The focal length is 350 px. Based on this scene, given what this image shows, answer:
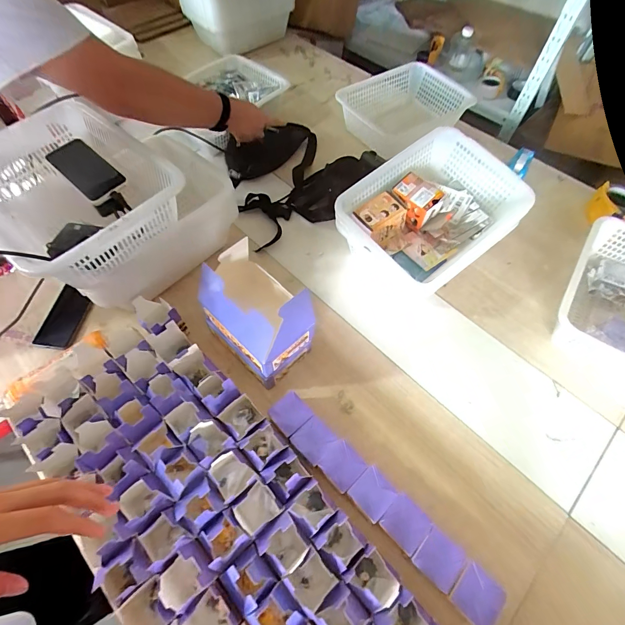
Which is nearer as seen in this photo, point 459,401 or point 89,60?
point 89,60

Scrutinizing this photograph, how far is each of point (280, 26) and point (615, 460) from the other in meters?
1.624

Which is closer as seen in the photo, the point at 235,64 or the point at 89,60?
the point at 89,60

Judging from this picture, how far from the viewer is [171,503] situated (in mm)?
534

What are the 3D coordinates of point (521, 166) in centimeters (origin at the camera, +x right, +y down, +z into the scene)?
(56.8, -39.7, 95.6)

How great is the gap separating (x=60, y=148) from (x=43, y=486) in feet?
2.114

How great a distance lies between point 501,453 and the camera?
0.652m

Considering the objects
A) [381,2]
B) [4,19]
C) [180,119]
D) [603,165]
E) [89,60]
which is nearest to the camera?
[4,19]

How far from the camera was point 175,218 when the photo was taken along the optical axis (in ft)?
2.101

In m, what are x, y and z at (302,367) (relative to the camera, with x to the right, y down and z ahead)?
(-0.021, 0.111, 0.713)

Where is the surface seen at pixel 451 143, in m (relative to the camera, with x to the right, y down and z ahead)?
(0.309, -0.377, 0.785)

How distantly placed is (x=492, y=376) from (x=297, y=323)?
0.408 m

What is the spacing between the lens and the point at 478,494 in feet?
1.941

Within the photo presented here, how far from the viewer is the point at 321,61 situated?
49.02 inches

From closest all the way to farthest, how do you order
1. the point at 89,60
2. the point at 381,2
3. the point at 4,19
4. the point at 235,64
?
1. the point at 4,19
2. the point at 89,60
3. the point at 235,64
4. the point at 381,2

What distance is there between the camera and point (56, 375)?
1.971 feet

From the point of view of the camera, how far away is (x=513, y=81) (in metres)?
1.472

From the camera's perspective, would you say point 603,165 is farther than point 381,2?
No

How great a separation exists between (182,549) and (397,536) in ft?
1.008

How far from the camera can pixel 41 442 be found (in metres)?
0.588

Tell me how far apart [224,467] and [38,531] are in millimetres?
325

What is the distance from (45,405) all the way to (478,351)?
79.9cm

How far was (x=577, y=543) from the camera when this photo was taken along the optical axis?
57.0 centimetres
